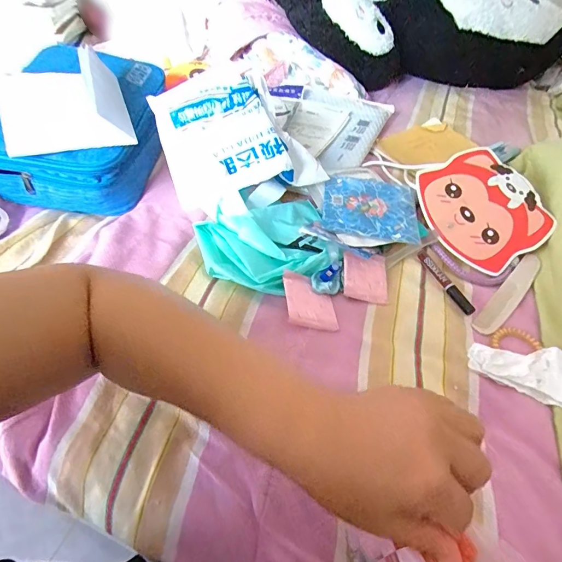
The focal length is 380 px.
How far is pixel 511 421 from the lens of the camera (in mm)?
358

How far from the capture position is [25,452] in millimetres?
322

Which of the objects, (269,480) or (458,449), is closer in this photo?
(458,449)

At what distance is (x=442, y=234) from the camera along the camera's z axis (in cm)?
49.6

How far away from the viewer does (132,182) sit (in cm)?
50.7

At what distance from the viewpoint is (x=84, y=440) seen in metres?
0.319

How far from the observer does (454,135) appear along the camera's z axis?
2.397ft

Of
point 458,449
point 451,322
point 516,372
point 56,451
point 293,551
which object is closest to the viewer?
point 458,449

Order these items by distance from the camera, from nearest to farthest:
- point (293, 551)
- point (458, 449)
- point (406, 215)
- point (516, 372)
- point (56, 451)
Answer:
point (458, 449) → point (293, 551) → point (56, 451) → point (516, 372) → point (406, 215)

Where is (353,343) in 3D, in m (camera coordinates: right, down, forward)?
(0.076, 0.065, 0.395)

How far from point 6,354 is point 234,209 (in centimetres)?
28.0

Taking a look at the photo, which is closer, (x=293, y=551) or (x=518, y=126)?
(x=293, y=551)

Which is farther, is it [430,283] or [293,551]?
[430,283]

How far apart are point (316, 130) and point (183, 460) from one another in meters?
0.543

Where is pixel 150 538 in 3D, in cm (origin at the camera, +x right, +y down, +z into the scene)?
(-9.8, 19.4, 28.5)

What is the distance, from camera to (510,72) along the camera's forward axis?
2.993ft

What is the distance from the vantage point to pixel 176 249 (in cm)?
47.3

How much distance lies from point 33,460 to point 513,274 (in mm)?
556

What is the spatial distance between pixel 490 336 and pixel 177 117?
44.4 cm

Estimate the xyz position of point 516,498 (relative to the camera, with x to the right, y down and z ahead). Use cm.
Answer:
(18.9, 17.5, 30.5)

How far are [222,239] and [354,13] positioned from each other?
0.588 m

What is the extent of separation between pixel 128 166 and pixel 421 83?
0.732m

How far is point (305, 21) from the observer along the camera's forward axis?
2.434ft
